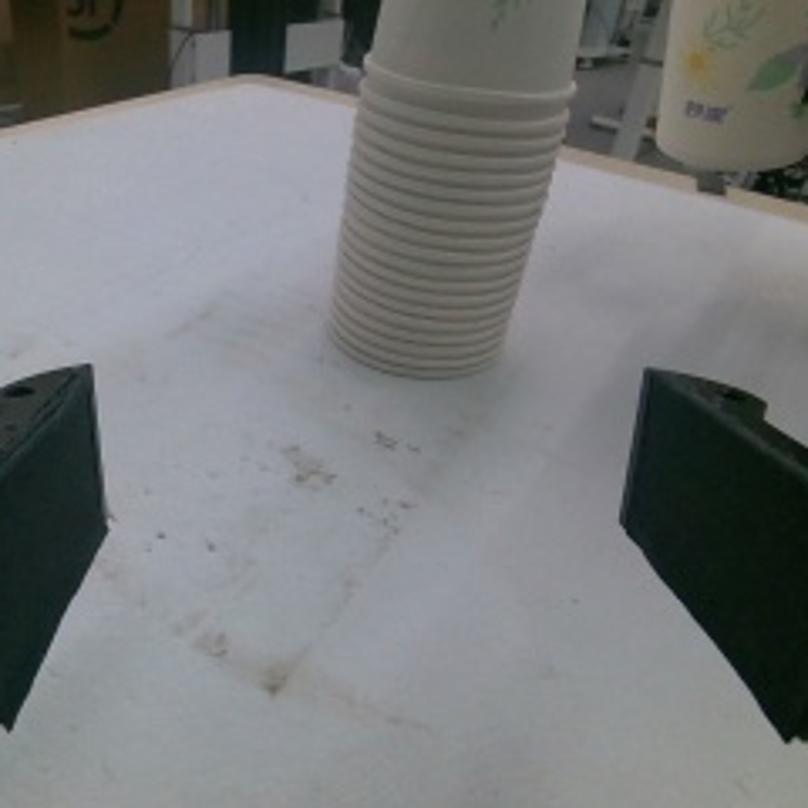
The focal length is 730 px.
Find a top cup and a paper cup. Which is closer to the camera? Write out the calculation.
Top cup: at (459, 42), depth ≈ 21.5 cm
Paper cup: at (738, 126), depth ≈ 25.6 cm
Comparison: 21.5 < 25.6
Closer: top cup
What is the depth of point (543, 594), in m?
0.197
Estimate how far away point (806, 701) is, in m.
0.071
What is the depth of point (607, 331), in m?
0.324
